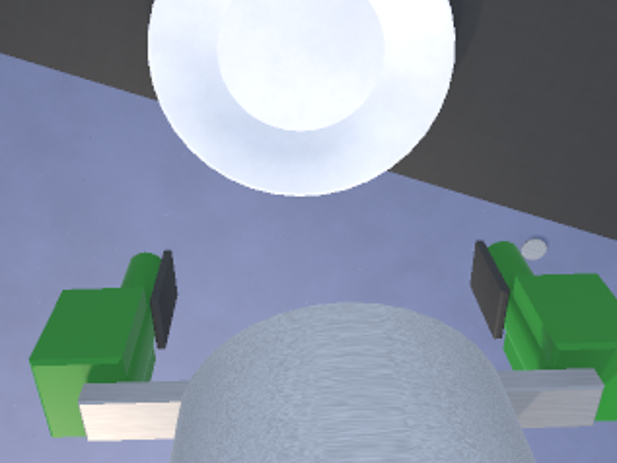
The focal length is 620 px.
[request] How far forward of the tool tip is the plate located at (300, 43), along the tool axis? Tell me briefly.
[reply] 252mm more.
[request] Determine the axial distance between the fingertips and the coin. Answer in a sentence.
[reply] It's 242mm.
